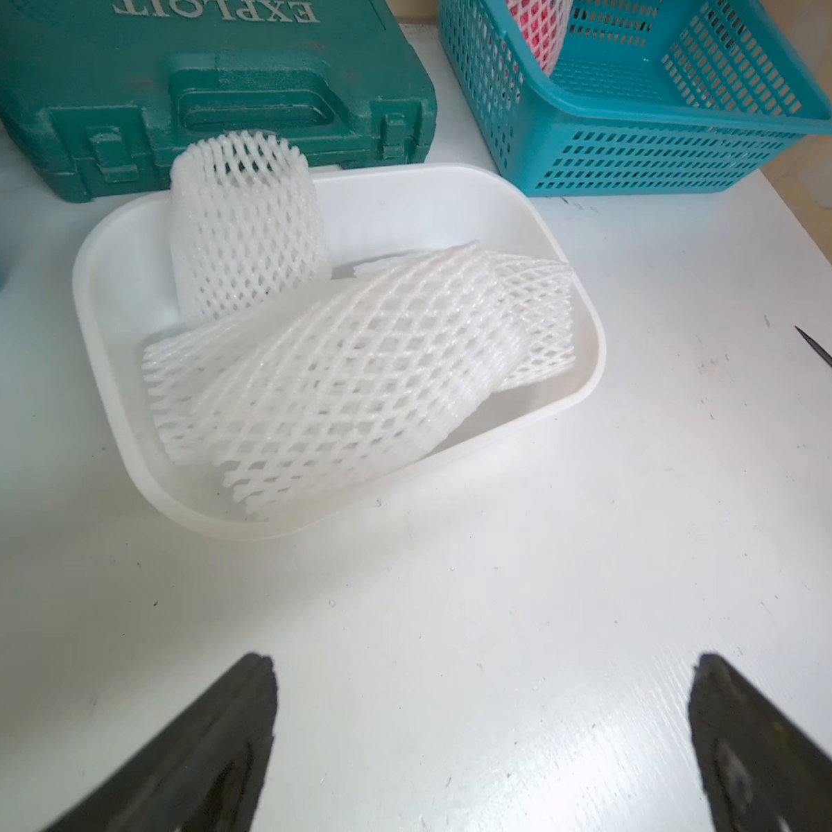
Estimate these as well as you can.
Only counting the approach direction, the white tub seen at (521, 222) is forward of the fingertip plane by 25.5 centimetres.
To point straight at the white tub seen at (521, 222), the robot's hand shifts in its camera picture up.
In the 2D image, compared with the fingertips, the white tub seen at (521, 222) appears higher.
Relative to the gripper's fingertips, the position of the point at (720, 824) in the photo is lower.
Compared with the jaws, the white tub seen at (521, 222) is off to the right.
